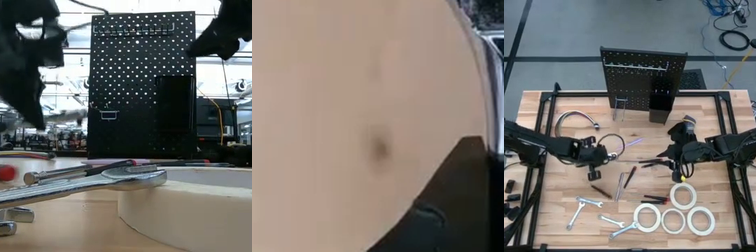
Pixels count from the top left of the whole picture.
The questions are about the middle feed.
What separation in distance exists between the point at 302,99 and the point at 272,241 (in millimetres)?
46

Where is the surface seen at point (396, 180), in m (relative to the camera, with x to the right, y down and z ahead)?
(0.007, 0.017, 0.171)

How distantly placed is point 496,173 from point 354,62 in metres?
0.10

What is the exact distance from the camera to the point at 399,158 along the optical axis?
0.17m

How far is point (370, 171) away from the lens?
0.567ft

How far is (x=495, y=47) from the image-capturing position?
0.08m

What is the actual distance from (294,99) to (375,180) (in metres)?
0.04

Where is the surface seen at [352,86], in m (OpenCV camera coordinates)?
(-0.007, -0.013, 0.176)

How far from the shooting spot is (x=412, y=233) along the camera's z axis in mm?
69

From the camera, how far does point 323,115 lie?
0.583 feet

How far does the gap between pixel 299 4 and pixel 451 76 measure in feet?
0.19

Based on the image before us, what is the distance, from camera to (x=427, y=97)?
0.555 ft

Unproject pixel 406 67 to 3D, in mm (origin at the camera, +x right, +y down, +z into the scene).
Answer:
(10, -19, 171)

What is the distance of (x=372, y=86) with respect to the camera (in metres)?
0.17

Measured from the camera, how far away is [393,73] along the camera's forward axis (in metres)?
0.17

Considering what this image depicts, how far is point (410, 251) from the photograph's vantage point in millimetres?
64
